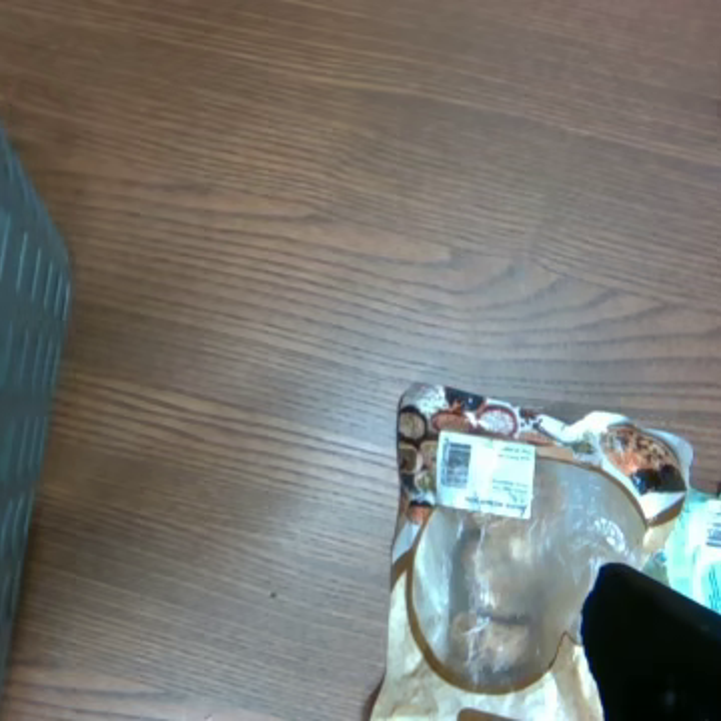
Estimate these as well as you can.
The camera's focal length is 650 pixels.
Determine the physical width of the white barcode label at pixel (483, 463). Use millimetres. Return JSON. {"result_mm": 48}
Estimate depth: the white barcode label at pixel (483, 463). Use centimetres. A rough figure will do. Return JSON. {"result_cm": 34}
